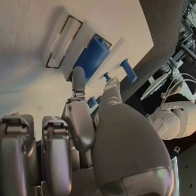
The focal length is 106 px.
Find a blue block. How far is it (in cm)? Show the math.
Location: (91, 57)
Opposite edges: (83, 51), (100, 64)
Span in the image = sqrt((100 - 83)^2 + (64 - 51)^2) = 21 px
True span ≈ 2.5 cm
Depth = focal length * true span / span in the image = 106 * 2.5 / 21 = 12.6 cm
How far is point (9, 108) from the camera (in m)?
0.13
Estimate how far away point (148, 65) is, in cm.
40.6
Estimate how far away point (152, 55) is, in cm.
34.3
